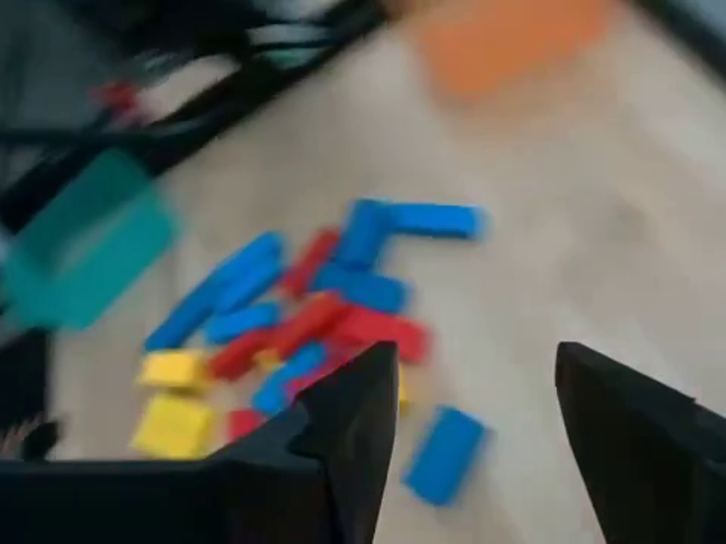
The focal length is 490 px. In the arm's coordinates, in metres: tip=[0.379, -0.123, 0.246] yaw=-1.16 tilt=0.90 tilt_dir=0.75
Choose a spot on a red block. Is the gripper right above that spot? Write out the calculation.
Red block: pixel (295, 280)
Where the gripper would land: (602, 464)
Gap right in the picture ≈ -0.245 m
Gap up in the picture ≈ 0.166 m
Picture right, in the arm's axes = (cos(yaw), sin(yaw)) = (cos(-1.16), sin(-1.16)) = (0.399, -0.917)
Picture up, in the arm's axes = (-sin(yaw), cos(yaw)) = (0.917, 0.399)
Move = gap right × picture right + gap up × picture up = -0.245 × (0.399, -0.917) + 0.166 × (0.917, 0.399) = (0.054, 0.291) m
Target = tip + move = (0.379, -0.123) + (0.054, 0.291) = (0.433, 0.168) m
Length of the move = √(0.054² + 0.291²) = 0.296 m
Lined up (within 0.02 m)? 0.296 ≥ 0.02, so no
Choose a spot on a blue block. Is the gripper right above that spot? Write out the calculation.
Blue block: pixel (443, 461)
Where the gripper would land: (602, 464)
Gap right in the picture ≈ -0.099 m
Gap up in the picture ≈ 0.003 m
Picture right, in the arm's axes = (cos(yaw), sin(yaw)) = (cos(-1.16), sin(-1.16)) = (0.399, -0.917)
Picture up, in the arm's axes = (-sin(yaw), cos(yaw)) = (0.917, 0.399)
Move = gap right × picture right + gap up × picture up = -0.099 × (0.399, -0.917) + 0.003 × (0.917, 0.399) = (-0.037, 0.092) m
Target = tip + move = (0.379, -0.123) + (-0.037, 0.092) = (0.342, -0.031) m
Length of the move = √((-0.037)² + 0.092²) = 0.099 m
Lined up (within 0.02 m)? 0.099 ≥ 0.02, so no
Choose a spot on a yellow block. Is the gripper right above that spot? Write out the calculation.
Yellow block: pixel (171, 437)
Where the gripper would land: (602, 464)
Gap right in the picture ≈ -0.359 m
Gap up in the picture ≈ 0.032 m
Picture right, in the arm's axes = (cos(yaw), sin(yaw)) = (cos(-1.16), sin(-1.16)) = (0.399, -0.917)
Picture up, in the arm's axes = (-sin(yaw), cos(yaw)) = (0.917, 0.399)
Move = gap right × picture right + gap up × picture up = -0.359 × (0.399, -0.917) + 0.032 × (0.917, 0.399) = (-0.114, 0.342) m
Target = tip + move = (0.379, -0.123) + (-0.114, 0.342) = (0.265, 0.219) m
Length of the move = √((-0.114)² + 0.342²) = 0.360 m
Lined up (within 0.02 m)? 0.360 ≥ 0.02, so no
